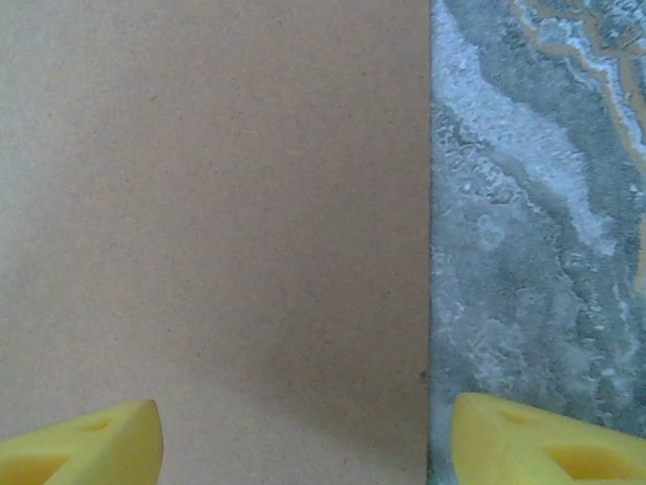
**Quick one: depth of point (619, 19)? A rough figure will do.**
I'd estimate 92 millimeters.

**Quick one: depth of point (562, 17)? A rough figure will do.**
I'd estimate 96 millimeters.

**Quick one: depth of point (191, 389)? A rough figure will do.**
I'd estimate 122 millimeters.

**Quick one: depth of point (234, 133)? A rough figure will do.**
I'd estimate 121 millimeters.

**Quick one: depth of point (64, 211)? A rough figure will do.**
I'd estimate 140 millimeters.

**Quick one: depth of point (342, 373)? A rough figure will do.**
I'd estimate 109 millimeters.

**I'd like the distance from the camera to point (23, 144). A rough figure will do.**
It's 148 millimeters away.

